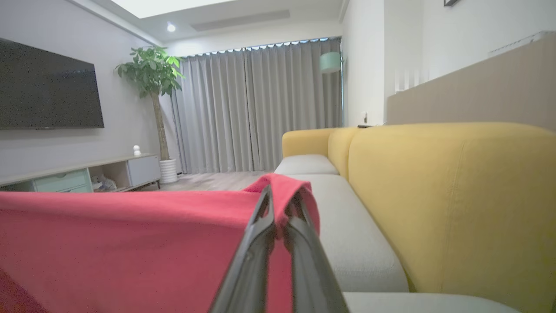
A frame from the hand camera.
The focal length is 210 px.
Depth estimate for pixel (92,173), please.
7.4 ft
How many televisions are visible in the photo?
There is one television visible.
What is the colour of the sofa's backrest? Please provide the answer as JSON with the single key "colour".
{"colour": "yellow"}
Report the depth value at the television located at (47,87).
5.9 ft
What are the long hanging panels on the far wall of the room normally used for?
Covering a window
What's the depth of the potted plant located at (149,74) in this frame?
9.2 ft
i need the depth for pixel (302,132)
9.3 ft
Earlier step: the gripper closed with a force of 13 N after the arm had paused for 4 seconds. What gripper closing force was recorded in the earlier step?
13 N
